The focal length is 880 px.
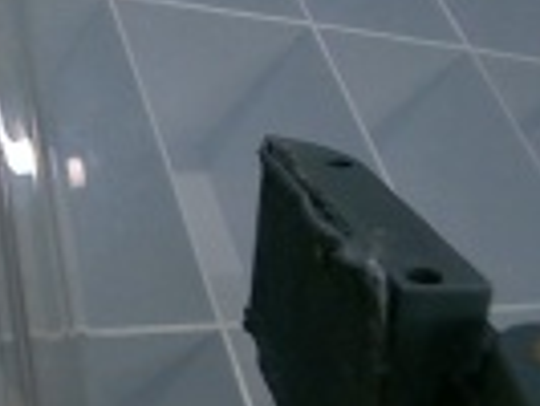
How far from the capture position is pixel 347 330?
85 millimetres

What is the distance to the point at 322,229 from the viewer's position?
0.089m

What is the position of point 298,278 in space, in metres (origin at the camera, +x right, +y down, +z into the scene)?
(0.002, 0.008, 0.094)

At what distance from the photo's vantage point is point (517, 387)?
72 millimetres

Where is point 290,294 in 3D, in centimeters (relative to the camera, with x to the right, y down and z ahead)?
(0.2, 0.9, 9.7)

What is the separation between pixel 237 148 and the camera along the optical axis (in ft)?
0.817

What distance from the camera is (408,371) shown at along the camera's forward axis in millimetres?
80

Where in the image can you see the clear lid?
[440,46]

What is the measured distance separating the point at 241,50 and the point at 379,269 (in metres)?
0.158

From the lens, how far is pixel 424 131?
0.897 feet

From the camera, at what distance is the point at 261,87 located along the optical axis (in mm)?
245

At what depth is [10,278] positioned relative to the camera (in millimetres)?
83
